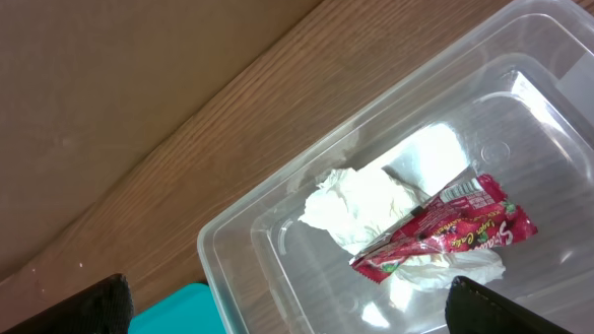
**Question:** Looking at this photo, is point [282, 105] farther from the camera than point [2, 41]? Answer yes or no.
**Answer:** Yes.

**Question:** camera to point [410, 214] distance pls
Round it.
**Answer:** Somewhere near 11 inches.

**Question:** At what distance from the camera does point [407, 204] appear? Round it.
**Answer:** Point [407, 204] sits about 11 inches away.

**Question:** point [9, 325] further than 10 inches from cam
Answer yes or no.
**Answer:** Yes.

**Question:** Is point [462, 194] more distant from the camera than 20 inches? Answer yes or no.
**Answer:** No.

